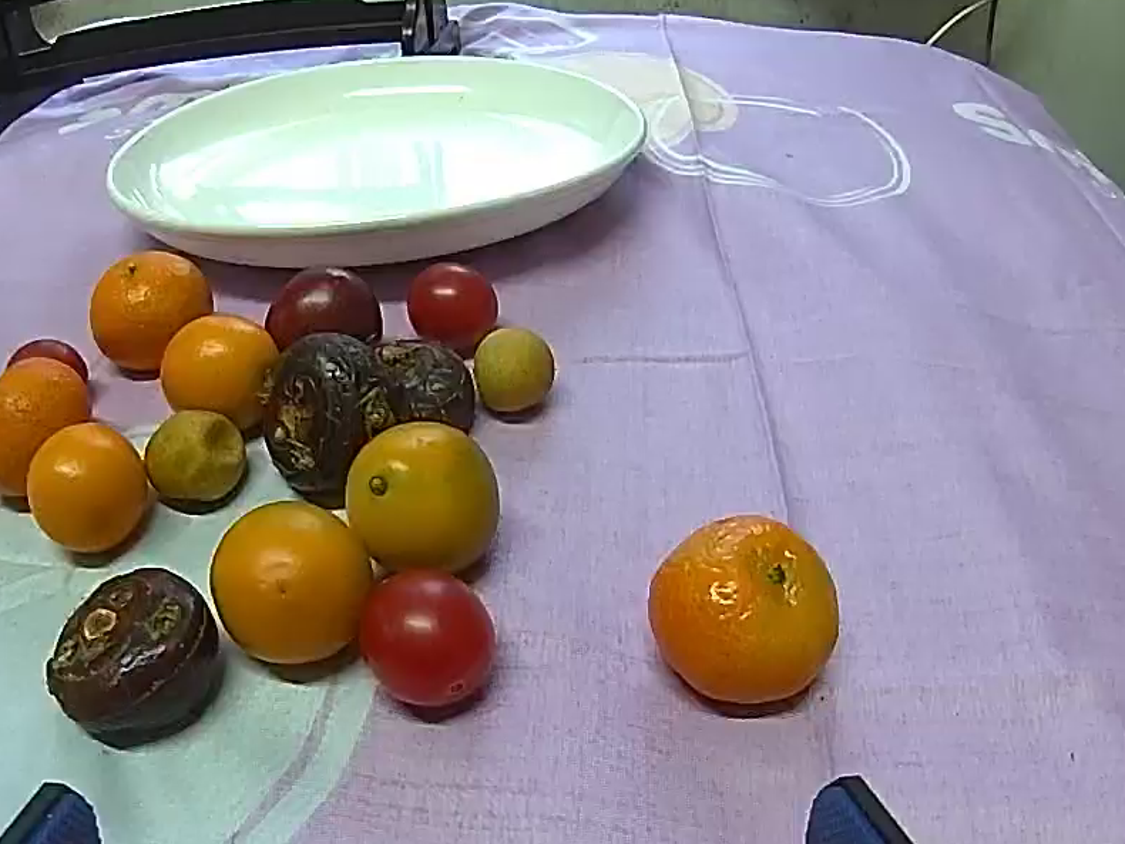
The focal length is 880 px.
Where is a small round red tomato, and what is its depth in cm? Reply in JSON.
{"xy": [423, 635], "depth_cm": 18.3}
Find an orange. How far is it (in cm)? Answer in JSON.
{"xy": [739, 602], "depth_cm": 17.9}
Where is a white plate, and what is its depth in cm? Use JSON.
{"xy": [360, 160], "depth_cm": 41.8}
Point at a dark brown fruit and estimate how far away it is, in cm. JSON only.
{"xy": [138, 653], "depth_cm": 18.5}
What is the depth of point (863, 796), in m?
0.10
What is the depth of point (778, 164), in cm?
38.8
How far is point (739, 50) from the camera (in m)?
0.52
